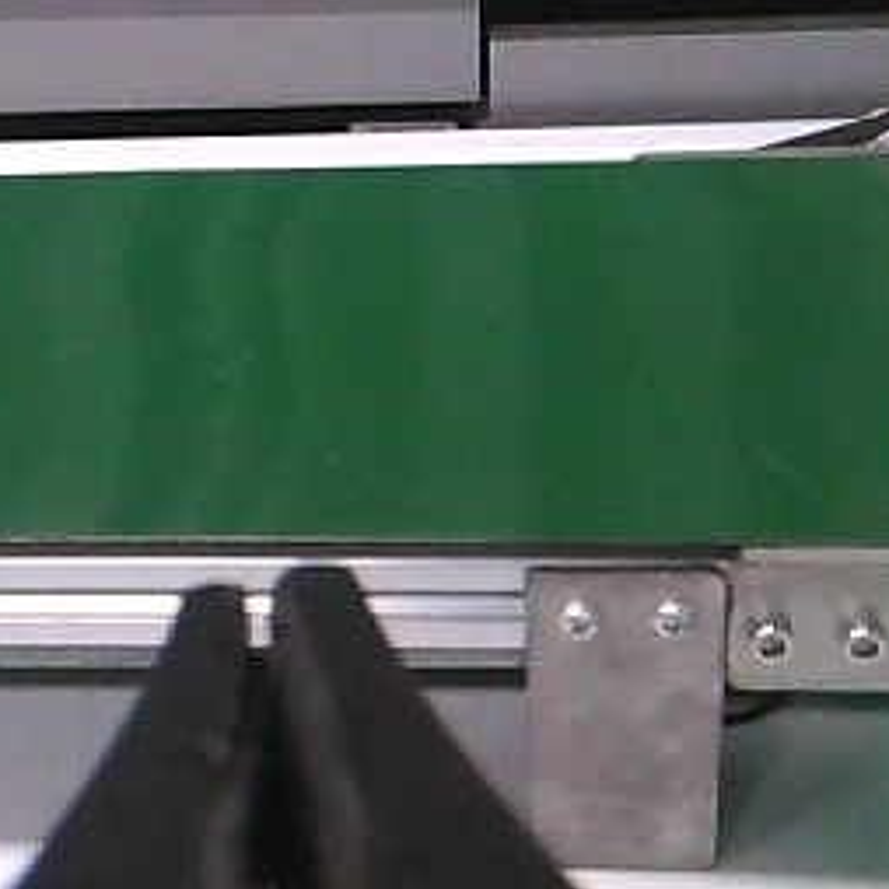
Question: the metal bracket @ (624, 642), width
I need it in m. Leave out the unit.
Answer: 0.03

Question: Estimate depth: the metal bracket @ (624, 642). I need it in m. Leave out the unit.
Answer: 0.30

